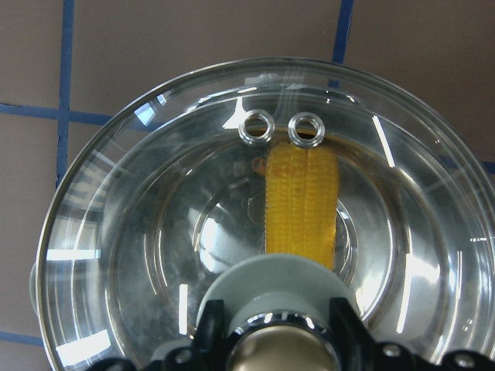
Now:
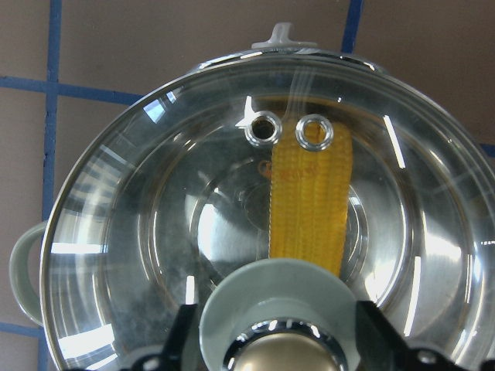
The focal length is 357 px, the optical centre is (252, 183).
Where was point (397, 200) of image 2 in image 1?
[384, 215]
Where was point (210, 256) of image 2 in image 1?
[212, 269]
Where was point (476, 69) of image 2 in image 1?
[455, 92]
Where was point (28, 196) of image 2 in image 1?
[41, 215]
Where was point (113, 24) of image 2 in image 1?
[119, 56]
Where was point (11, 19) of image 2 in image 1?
[26, 53]
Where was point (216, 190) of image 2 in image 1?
[218, 205]
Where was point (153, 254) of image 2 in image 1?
[160, 269]
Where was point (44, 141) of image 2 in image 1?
[56, 163]
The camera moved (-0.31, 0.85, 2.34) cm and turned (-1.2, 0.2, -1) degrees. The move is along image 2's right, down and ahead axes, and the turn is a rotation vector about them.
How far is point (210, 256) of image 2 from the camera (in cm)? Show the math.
Same point in image 1: (212, 269)
Lens distortion: small
Corrected for the turn = (212, 269) rotated by (1.2, -0.2, 1) degrees = (210, 260)
Parallax in y = 260 - 256 = 4 px, too small to triangulate
Depth by eye ≈ 26.6 cm
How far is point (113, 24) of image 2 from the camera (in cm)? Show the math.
Same point in image 1: (119, 56)
Lens distortion: small
Corrected for the turn = (119, 56) rotated by (1.2, -0.2, 1) degrees = (119, 45)
Parallax in y = 45 - 24 = 21 px
Pixels from centre = 45 - 183 = -138 px
Depth = (focal length × move down - pixels from centre × move ahead) / parallax = (357 × 0.85 - (-138) × 2.34) / 21 = (303.45 - (-322.92)) / 21 = 626.37 / 21 = 29.8 cm
